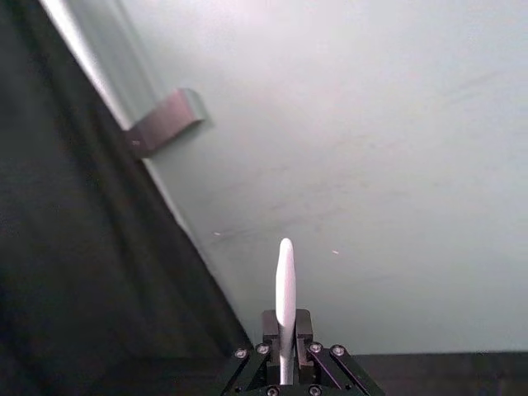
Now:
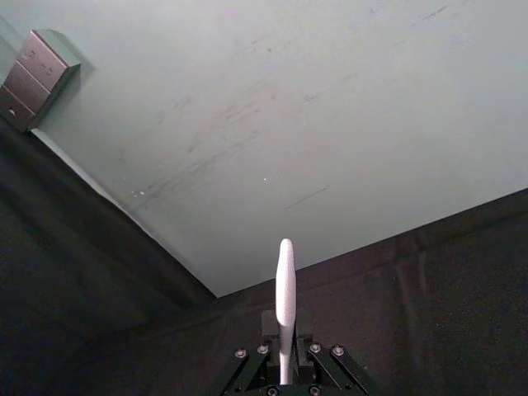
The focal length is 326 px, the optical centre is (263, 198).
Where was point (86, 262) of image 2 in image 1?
[151, 283]
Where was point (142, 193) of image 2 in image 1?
[217, 234]
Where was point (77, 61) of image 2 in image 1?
[201, 117]
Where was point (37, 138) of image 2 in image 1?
[145, 166]
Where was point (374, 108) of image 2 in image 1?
[457, 216]
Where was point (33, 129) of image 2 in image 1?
[144, 159]
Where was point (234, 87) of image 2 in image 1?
[330, 168]
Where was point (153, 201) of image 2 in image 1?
[224, 244]
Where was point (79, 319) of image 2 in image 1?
[131, 334]
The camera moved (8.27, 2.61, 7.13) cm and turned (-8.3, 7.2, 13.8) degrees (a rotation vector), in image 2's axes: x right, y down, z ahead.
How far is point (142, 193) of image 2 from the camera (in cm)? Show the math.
Match in image 1: (217, 234)
Lens distortion: small
Without the rotation = (217, 234) rotated by (8.3, -7.2, -13.8) degrees = (180, 202)
Disparity in x = 180 − 142 = 38 px
Pixels from centre = 180 − 263 = -83 px
Depth = (focal length × move right − pixels from centre × move ahead) ÷ disparity = (326 × 8.27 − (-83) × 7.13) ÷ 38 = (2696.02 − (-591.79)) ÷ 38 = 3287.81 ÷ 38 = 86.5 cm
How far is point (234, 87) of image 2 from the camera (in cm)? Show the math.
Match in image 1: (330, 168)
Lens distortion: small
Without the rotation = (330, 168) rotated by (8.3, -7.2, -13.8) degrees = (275, 110)
Disparity in x = 275 − 234 = 41 px
Pixels from centre = 275 − 263 = 12 px
Depth = (focal length × move right − pixels from centre × move ahead) ÷ disparity = (326 × 8.27 − 12 × 7.13) ÷ 41 = (2696.02 − 85.56) ÷ 41 = 2610.46 ÷ 41 = 63.7 cm
